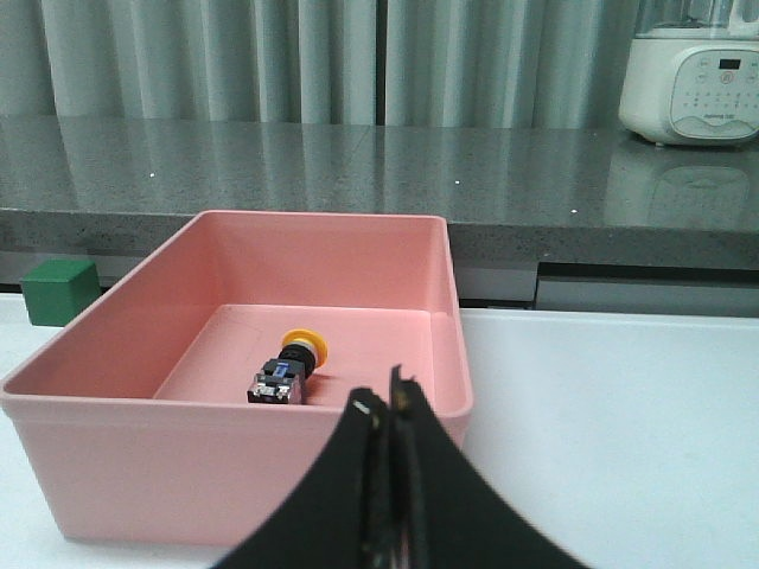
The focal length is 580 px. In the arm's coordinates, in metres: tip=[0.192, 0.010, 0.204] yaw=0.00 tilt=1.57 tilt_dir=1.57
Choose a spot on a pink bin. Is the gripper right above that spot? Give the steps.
Pink bin: at (236, 473)
Spot straight below the gripper: below the image
Error right in the image: about -0.079 m
Error up in the image: about 0.146 m
Image right, in the arm's axes = (cos(yaw), sin(yaw)) = (cos(0.00), sin(0.00)) = (1.000, 0.000)
Image up, in the arm's axes = (-sin(yaw), cos(yaw)) = (0.000, 1.000)
Move = error right * image right + error up * image up = -0.079 * (1.000, 0.000) + 0.146 * (0.000, 1.000) = (-0.079, 0.146) m
New position = tip + move = (0.192, 0.010) + (-0.079, 0.146) = (0.113, 0.156) m
Distance to move = sqrt((-0.079)^2 + 0.146^2) = 0.166 m
Lined up (within 0.02 m)? 0.166 >= 0.02, so no
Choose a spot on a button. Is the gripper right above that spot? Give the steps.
Button: at (287, 368)
Spot straight below the gripper: below the image
Error right in the image: about -0.073 m
Error up in the image: about 0.273 m
Image right, in the arm's axes = (cos(yaw), sin(yaw)) = (cos(0.00), sin(0.00)) = (1.000, 0.000)
Image up, in the arm's axes = (-sin(yaw), cos(yaw)) = (0.000, 1.000)
Move = error right * image right + error up * image up = -0.073 * (1.000, 0.000) + 0.273 * (0.000, 1.000) = (-0.073, 0.273) m
New position = tip + move = (0.192, 0.010) + (-0.073, 0.273) = (0.119, 0.283) m
Distance to move = sqrt((-0.073)^2 + 0.273^2) = 0.283 m
Lined up (within 0.02 m)? 0.283 >= 0.02, so no
